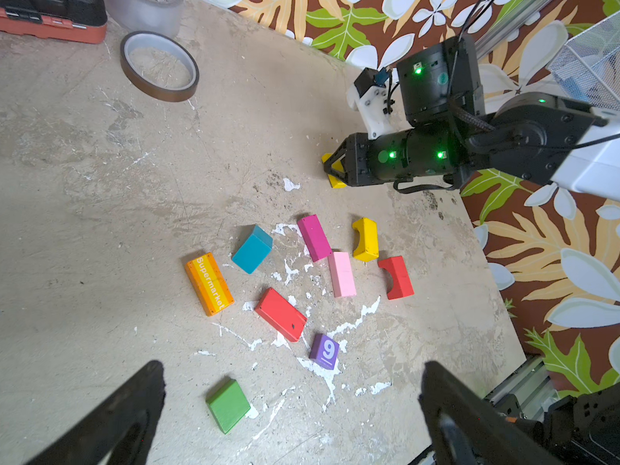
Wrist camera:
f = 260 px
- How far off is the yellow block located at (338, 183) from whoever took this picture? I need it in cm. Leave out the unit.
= 44.2
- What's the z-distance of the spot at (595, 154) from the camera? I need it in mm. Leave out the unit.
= 224
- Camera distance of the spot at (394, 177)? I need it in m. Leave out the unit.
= 0.348
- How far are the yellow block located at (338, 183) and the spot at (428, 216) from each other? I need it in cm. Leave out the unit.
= 26.5
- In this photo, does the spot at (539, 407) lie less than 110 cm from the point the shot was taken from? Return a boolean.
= True
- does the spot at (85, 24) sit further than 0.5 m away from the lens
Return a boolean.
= False
